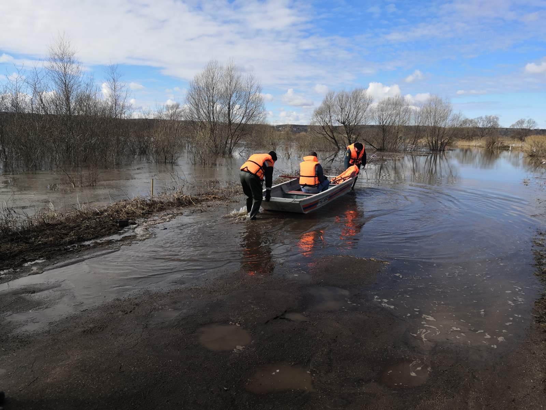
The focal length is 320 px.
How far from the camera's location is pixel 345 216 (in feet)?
32.4

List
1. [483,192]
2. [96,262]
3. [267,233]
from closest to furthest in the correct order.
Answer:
1. [96,262]
2. [267,233]
3. [483,192]

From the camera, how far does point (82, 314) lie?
415 centimetres

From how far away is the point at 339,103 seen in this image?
3481 centimetres

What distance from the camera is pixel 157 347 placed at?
3.55 meters

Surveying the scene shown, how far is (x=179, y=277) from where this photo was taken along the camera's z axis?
5332mm

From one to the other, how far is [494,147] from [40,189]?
55.3 m

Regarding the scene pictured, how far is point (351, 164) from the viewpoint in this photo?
1407 centimetres

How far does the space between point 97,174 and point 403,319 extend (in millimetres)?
16418

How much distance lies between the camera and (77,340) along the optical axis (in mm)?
3621

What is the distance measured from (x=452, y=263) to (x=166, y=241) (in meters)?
5.82

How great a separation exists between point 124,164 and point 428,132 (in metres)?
36.9

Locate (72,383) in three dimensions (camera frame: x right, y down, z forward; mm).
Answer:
(-1853, 1645, 2977)

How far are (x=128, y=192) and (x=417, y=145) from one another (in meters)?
43.4

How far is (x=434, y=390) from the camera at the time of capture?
3.07 m

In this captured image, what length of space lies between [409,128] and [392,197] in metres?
34.8

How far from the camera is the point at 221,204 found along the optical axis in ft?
35.0

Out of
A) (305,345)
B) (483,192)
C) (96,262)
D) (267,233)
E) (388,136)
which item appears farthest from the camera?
(388,136)

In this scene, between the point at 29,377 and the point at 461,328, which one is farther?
the point at 461,328

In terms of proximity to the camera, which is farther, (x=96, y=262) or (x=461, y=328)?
(x=96, y=262)

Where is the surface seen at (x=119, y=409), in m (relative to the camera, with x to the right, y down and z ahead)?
(-1.30, 1.73, 2.73)

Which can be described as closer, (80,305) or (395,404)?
(395,404)

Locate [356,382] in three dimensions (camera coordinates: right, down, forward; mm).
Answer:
(811, 1719, 3135)
